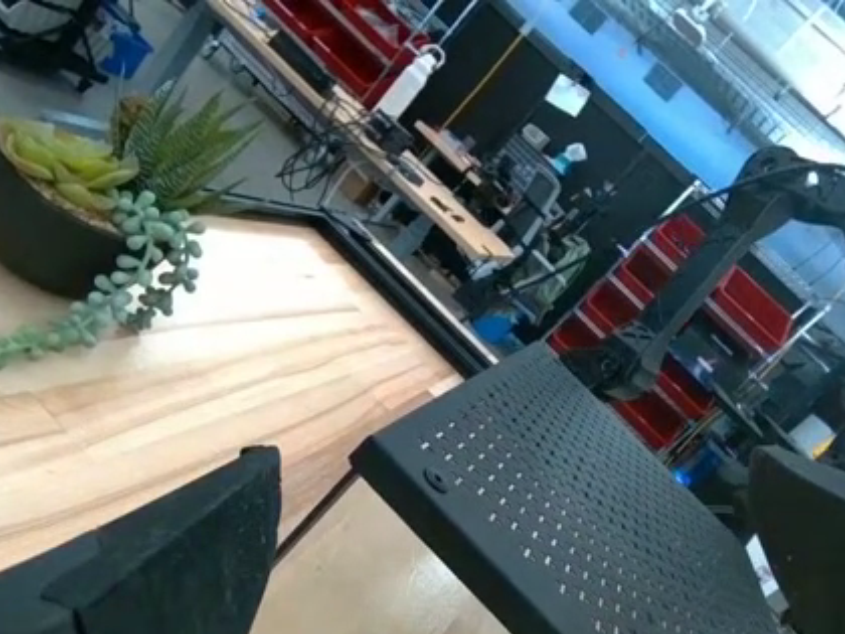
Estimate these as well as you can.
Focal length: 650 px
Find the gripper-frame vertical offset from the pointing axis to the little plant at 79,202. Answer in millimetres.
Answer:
23 mm up.
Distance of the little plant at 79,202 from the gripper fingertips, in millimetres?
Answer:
311 mm.
